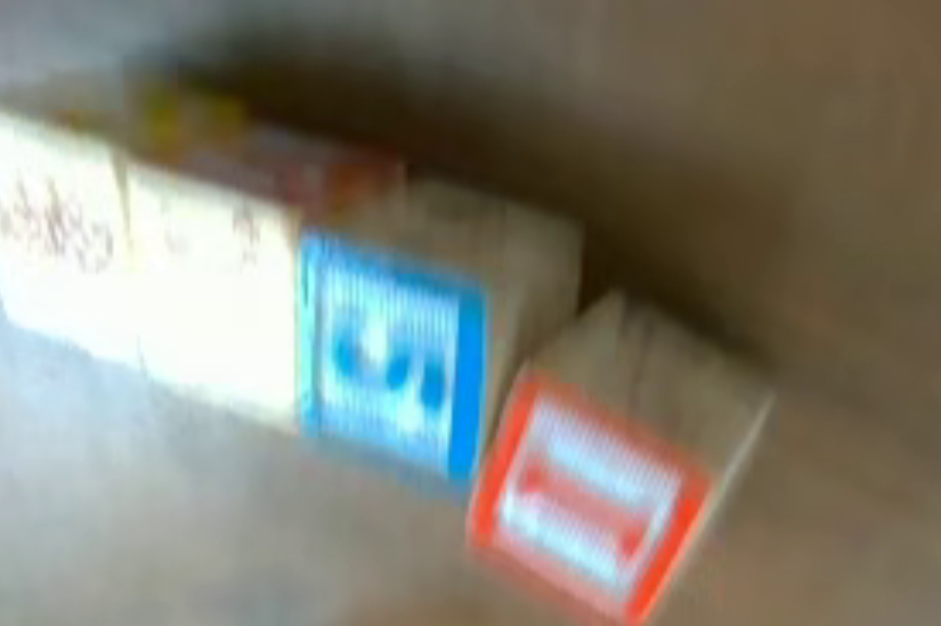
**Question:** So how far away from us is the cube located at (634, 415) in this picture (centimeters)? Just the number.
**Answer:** 14.8

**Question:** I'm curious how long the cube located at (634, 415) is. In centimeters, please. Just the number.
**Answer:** 4.4

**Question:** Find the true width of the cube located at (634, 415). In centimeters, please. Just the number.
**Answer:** 3.1

